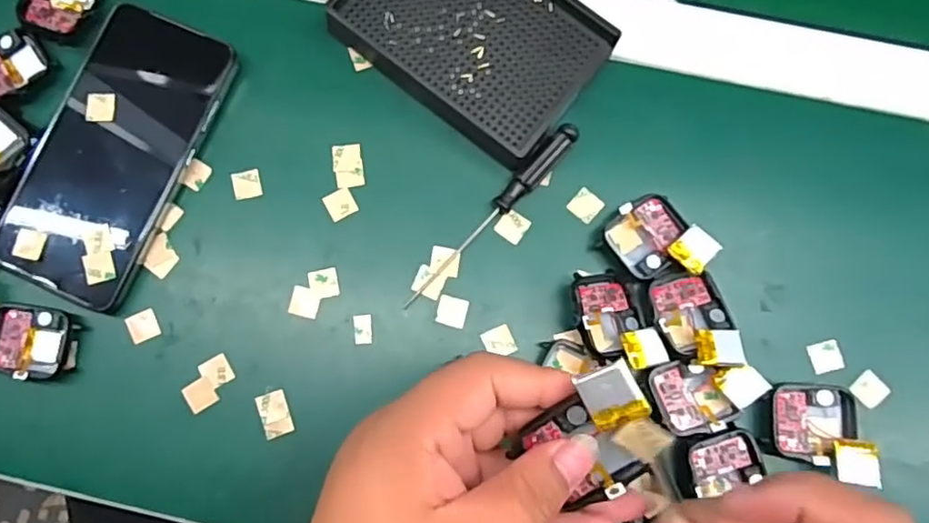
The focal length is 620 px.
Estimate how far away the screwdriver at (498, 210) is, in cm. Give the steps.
Opposite edges: (575, 126), (408, 307)
True size across the line of sight ≈ 13.3 cm
Size in pixels = √((575 − 408)² + (307 − 126)²) = 246 px
Depth = focal length × true size ÷ size in pixels = 620 × 13.3 ÷ 246 = 33.5 cm
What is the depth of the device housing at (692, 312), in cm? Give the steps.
Opposite edges: (653, 281), (693, 357)
True size across the line of sight ≈ 4.5 cm
Size in pixels = √((693 − 653)² + (357 − 281)²) = 86 px
Depth = focal length × true size ÷ size in pixels = 620 × 4.5 ÷ 86 = 32.4 cm
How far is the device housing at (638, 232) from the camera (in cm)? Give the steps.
Opposite edges: (602, 227), (688, 227)
True size across the line of sight ≈ 4.6 cm
Size in pixels = 688 − 602 = 86 px
Depth = focal length × true size ÷ size in pixels = 620 × 4.6 ÷ 86 = 33.2 cm
